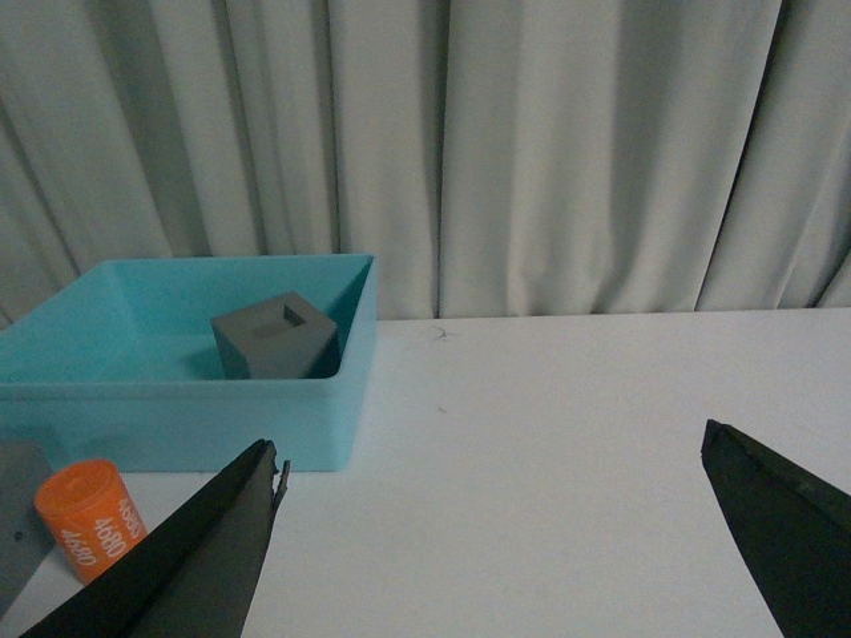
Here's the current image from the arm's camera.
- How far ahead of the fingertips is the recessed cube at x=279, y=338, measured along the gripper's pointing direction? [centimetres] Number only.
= 33.6
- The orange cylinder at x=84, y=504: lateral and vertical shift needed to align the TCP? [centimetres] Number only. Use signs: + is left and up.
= 22.3, -19.2
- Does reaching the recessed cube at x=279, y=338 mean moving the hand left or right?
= left
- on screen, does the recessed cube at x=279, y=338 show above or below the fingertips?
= above
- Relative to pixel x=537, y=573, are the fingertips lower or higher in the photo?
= higher
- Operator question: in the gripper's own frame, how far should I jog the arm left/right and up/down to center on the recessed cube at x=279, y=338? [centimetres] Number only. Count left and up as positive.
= 14.3, -18.2
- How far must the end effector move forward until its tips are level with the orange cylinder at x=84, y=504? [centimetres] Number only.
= 15.2
